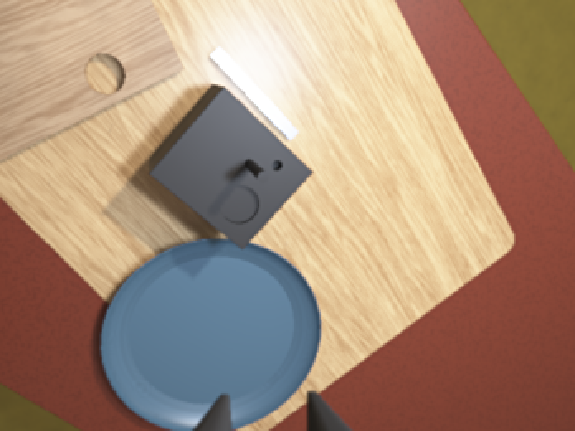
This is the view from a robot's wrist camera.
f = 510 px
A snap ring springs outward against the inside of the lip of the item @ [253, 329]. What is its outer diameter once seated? 8 in
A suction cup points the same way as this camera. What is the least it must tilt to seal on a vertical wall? 69°
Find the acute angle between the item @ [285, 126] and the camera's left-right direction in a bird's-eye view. 46°
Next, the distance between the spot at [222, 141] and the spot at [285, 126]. 4 in
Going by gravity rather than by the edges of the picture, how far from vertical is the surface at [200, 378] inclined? 90°
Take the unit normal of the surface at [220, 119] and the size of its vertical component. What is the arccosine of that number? 0°
